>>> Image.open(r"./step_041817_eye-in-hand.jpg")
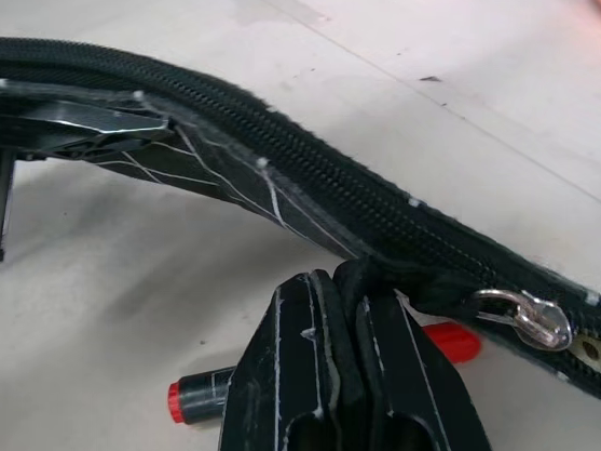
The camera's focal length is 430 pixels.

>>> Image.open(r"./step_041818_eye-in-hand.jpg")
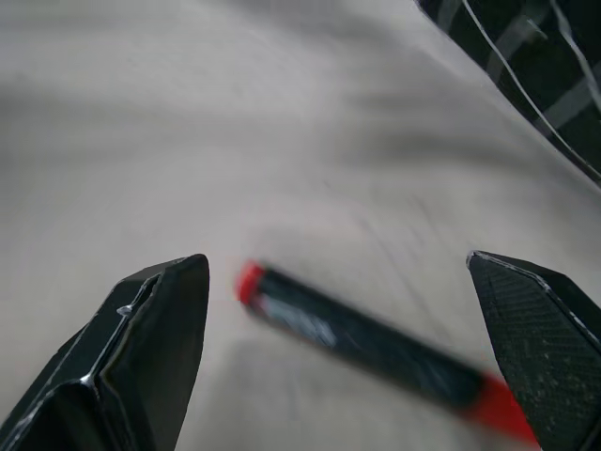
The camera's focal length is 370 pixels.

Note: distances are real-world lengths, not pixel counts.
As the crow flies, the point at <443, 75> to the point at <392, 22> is 5.7 cm.
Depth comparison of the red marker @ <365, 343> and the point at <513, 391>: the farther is the red marker @ <365, 343>.
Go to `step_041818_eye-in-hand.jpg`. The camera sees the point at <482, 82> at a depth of 23.1 cm.
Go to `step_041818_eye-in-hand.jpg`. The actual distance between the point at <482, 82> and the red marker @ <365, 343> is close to 19.3 cm.
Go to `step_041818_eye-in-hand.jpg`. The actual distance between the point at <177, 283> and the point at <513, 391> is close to 7.6 cm.
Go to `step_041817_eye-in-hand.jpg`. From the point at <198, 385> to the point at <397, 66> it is 24.3 cm.
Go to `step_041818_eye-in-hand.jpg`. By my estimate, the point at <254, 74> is 20.2 cm from the camera.
